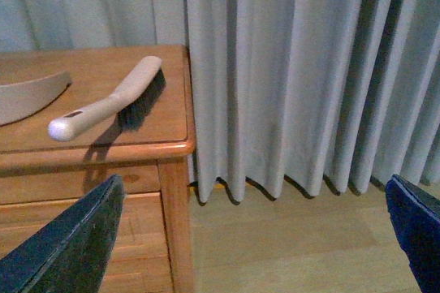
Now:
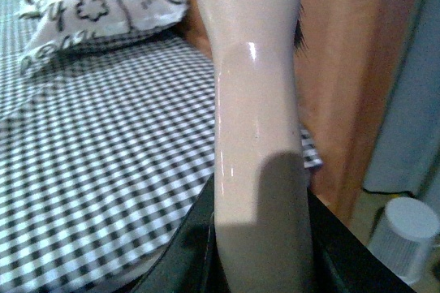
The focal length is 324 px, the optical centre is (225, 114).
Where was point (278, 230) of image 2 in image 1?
moved
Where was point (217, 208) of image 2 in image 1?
moved
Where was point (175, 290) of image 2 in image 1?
on the gripper
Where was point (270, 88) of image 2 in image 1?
moved
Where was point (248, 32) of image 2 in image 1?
moved
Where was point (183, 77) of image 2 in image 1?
hidden
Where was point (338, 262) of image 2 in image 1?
on the gripper
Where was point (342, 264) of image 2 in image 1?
on the gripper
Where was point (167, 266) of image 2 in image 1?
on the gripper
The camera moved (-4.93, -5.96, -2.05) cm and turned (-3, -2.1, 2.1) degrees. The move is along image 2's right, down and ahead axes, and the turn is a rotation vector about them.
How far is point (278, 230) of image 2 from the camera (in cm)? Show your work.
Same point in image 1: it moved, so can't triangulate
Estimated depth: about 7.0 cm
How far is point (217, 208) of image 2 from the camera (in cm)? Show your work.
Same point in image 1: it moved, so can't triangulate
Estimated depth: about 7.6 cm
